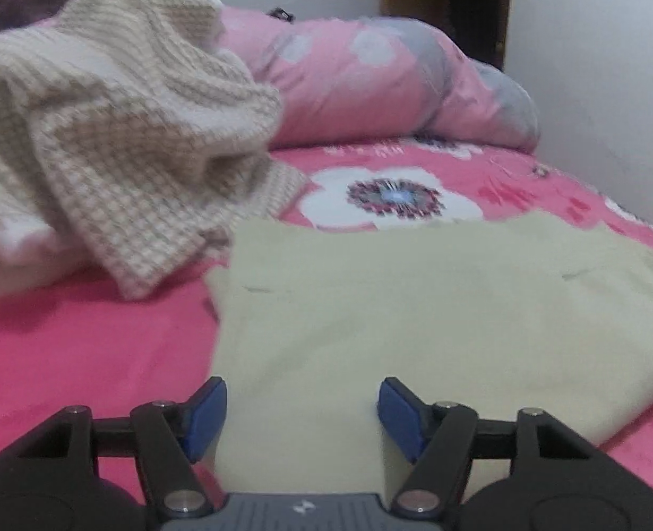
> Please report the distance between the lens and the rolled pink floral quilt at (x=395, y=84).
65.4 cm
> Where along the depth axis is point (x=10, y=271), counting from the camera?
23.3 cm
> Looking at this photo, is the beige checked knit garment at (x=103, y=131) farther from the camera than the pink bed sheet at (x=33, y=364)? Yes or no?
Yes
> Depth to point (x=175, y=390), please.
19.6 cm
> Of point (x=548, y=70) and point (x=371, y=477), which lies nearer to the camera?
Point (x=371, y=477)
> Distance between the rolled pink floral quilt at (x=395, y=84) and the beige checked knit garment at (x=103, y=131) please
55.0 cm
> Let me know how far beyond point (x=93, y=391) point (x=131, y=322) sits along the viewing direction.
5.8 cm
